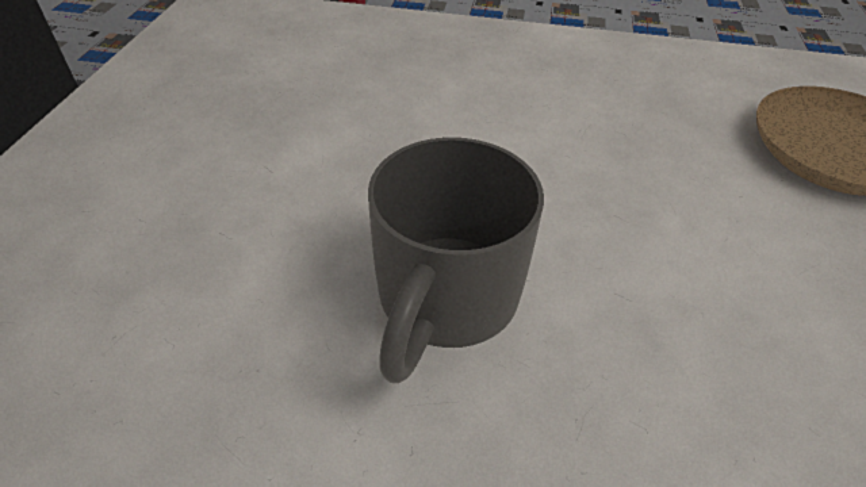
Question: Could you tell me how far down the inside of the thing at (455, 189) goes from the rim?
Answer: 6.6 cm

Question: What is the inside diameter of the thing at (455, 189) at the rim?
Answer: 7.2 cm

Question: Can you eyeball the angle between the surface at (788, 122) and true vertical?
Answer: 90 degrees

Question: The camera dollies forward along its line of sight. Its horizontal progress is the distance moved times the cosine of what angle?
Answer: 47 degrees

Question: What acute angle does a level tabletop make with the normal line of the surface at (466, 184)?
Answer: 1 degree

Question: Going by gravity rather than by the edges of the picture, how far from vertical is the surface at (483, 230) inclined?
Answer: 3 degrees

